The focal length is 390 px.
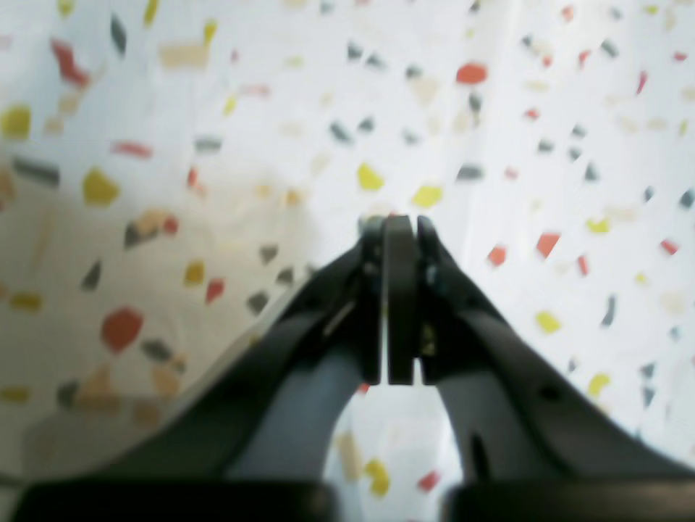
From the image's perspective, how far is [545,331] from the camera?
16.0cm

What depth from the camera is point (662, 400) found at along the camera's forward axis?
15.9cm

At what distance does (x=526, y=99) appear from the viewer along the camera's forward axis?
0.174 m

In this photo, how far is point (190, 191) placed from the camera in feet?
0.522

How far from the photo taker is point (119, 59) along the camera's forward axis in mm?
164

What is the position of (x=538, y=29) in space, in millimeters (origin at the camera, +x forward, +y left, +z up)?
(179, -92, 111)

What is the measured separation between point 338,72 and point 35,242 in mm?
131

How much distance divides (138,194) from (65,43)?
0.065 m

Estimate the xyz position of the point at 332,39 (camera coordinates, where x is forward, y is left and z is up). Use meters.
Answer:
(0.172, 0.006, 0.095)

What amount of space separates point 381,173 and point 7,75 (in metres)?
0.142

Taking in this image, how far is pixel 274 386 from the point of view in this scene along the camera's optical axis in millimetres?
65

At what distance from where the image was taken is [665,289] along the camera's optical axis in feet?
0.545

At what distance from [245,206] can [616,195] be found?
0.545ft

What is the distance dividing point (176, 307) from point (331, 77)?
0.111 metres

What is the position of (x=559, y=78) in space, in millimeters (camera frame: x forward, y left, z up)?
(177, -101, 87)

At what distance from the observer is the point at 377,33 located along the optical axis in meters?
0.174

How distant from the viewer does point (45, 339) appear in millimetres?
148

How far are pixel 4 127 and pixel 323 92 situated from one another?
11.6 centimetres
